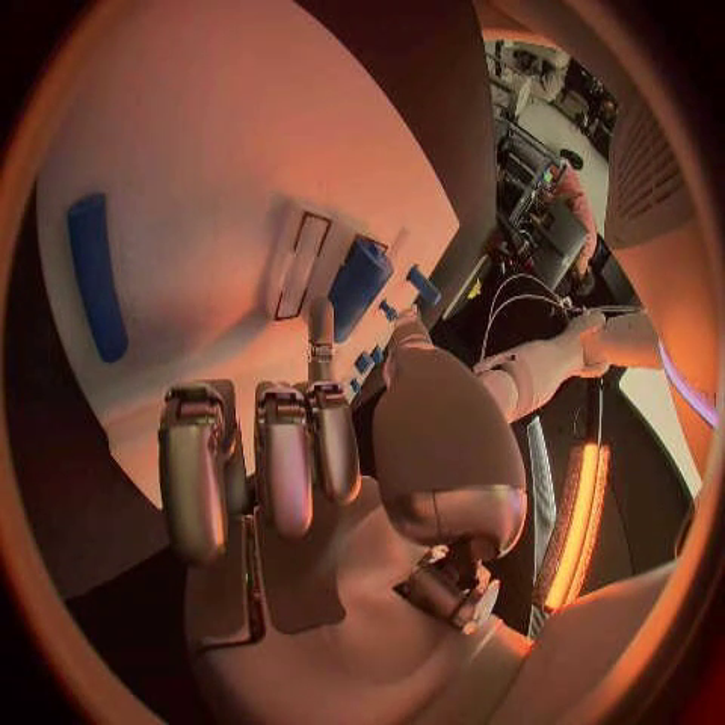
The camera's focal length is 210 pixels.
From the look of it, the spot at [242, 191] is 6.6 cm from the camera.
The camera sees the spot at [493, 169] at a depth of 22.3 cm.
From the spot at [209, 331] to the spot at [405, 249] it is 18.1 cm.
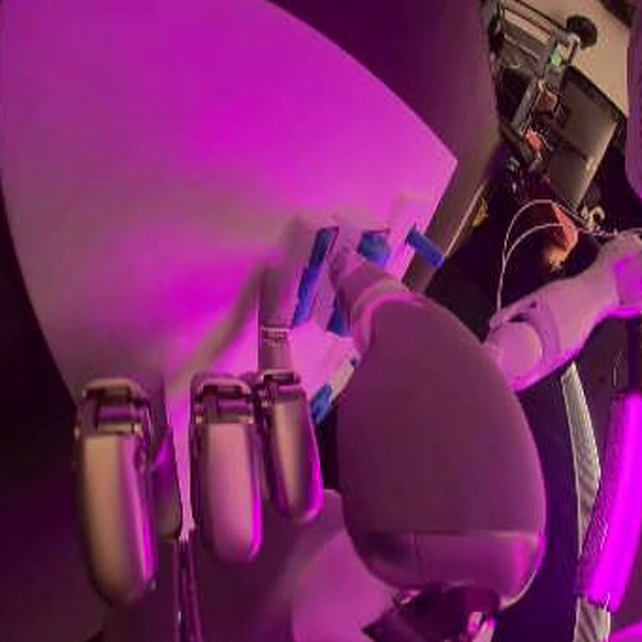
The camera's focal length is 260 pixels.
From the look of it, the spot at [196, 321] is 10.4 cm from the camera.
The camera sees the spot at [174, 172] at a depth of 6.5 cm.
From the spot at [439, 117] to the spot at [206, 177] it is 19.9 cm.
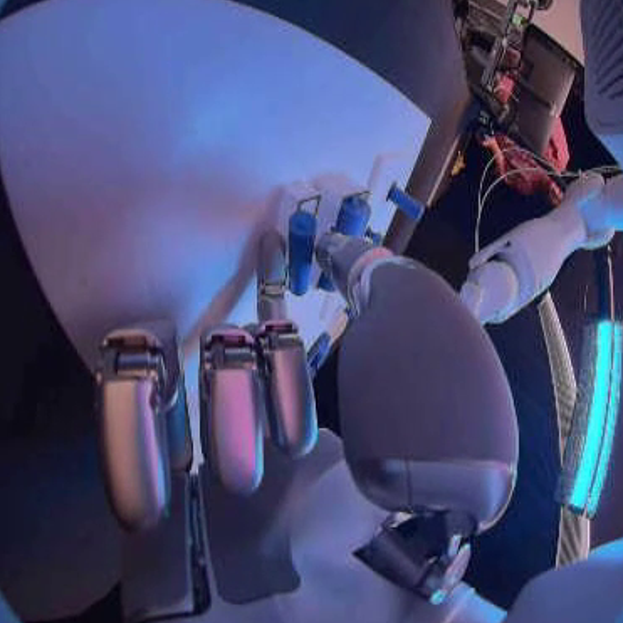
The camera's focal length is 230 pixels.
From the look of it, the spot at [298, 146] is 10.4 cm from the camera.
The camera sees the spot at [329, 215] at a depth of 13.5 cm.
From the spot at [314, 49] to the spot at [306, 157] it is 4.7 cm.
